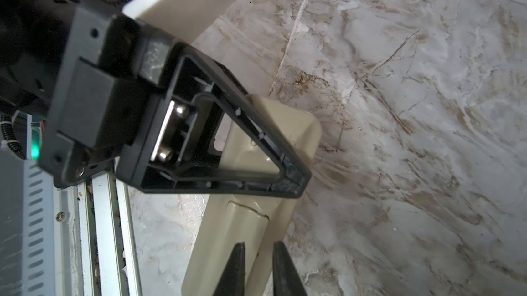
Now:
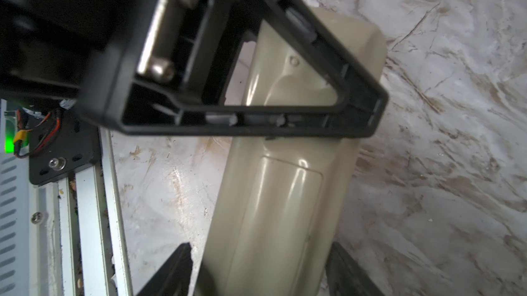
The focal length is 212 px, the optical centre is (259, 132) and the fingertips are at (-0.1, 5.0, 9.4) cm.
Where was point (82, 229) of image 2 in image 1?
[98, 227]
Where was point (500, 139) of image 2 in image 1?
[462, 159]
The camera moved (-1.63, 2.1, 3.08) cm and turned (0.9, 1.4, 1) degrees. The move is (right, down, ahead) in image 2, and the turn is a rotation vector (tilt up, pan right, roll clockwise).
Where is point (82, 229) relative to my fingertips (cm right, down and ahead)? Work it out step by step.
In image 1: (98, 227)
Lens distortion: small
Without the rotation = (98, 227) rotated by (-0.9, -1.4, -1) degrees = (90, 236)
Parallax in x = 90 − 82 = 8 px, too small to triangulate
Depth ≈ 20.8 cm
Right of the camera ≈ -17.4 cm
Down from the camera ≈ 8.9 cm
Offset = (right, down, depth) − fingertips = (-17.4, 8.9, 20.8) − (-0.1, 5.0, 9.4) = (-17.3, 3.9, 11.4) cm
Is that point where the fingertips would close? no
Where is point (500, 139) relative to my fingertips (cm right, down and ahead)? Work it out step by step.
In image 1: (462, 159)
Lens distortion: small
Without the rotation = (462, 159) rotated by (-0.9, -1.4, -1) degrees = (453, 158)
Parallax in x = 453 − 500 = -47 px
Pixels from centre = 453 − 259 = 194 px
Depth = (focal length × move right − pixels from centre × move ahead) ÷ parallax = (212 × (-1.63) − 194 × 3.08) ÷ (-47) = (-345.56 − 597.52) ÷ (-47) = -943.08 ÷ (-47) = 20.1 cm
Right of the camera ≈ 23.0 cm
Down from the camera ≈ 0.6 cm
Offset = (right, down, depth) − fingertips = (23.0, 0.6, 20.1) − (-0.1, 5.0, 9.4) = (23.1, -4.4, 10.7) cm
Is that point where the fingertips would close? no
